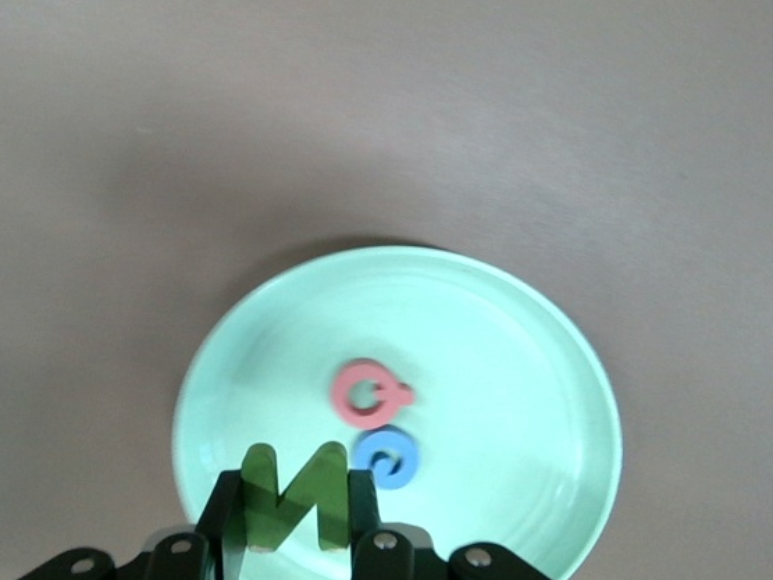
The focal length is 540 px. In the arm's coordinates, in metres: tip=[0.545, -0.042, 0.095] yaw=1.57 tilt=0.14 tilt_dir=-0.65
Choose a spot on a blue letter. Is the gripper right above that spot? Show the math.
Blue letter: pixel (385, 459)
Going straight down, the gripper lands at: (295, 498)
Offset right in the picture ≈ 0.030 m
Offset up in the picture ≈ -0.036 m (measured in the arm's xy plane; from this camera angle, the point appears above the landing spot)
Picture right, in the arm's axes = (cos(yaw), sin(yaw)) = (cos(1.57), sin(1.57)) = (0.001, 1.000)
Picture up, in the arm's axes = (-sin(yaw), cos(yaw)) = (-1.000, 0.001)
Move = offset right × picture right + offset up × picture up = 0.030 × (0.001, 1.000) + (-0.036) × (-1.000, 0.001) = (0.036, 0.030) m
New position = tip + move = (0.545, -0.042) + (0.036, 0.030) = (0.581, -0.012) m
Length of the move = √(0.036² + 0.030²) = 0.047 m
Lined up (within 0.02 m)? 0.047 ≥ 0.02, so no
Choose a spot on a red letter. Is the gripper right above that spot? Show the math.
Red letter: pixel (369, 391)
Going straight down, the gripper lands at: (295, 498)
Offset right in the picture ≈ 0.022 m
Offset up in the picture ≈ -0.004 m
Picture right, in the arm's axes = (cos(yaw), sin(yaw)) = (cos(1.57), sin(1.57)) = (0.001, 1.000)
Picture up, in the arm's axes = (-sin(yaw), cos(yaw)) = (-1.000, 0.001)
Move = offset right × picture right + offset up × picture up = 0.022 × (0.001, 1.000) + (-0.004) × (-1.000, 0.001) = (0.004, 0.022) m
New position = tip + move = (0.545, -0.042) + (0.004, 0.022) = (0.549, -0.020) m
Length of the move = √(0.004² + 0.022²) = 0.022 m
Lined up (within 0.02 m)? 0.022 ≥ 0.02, so no
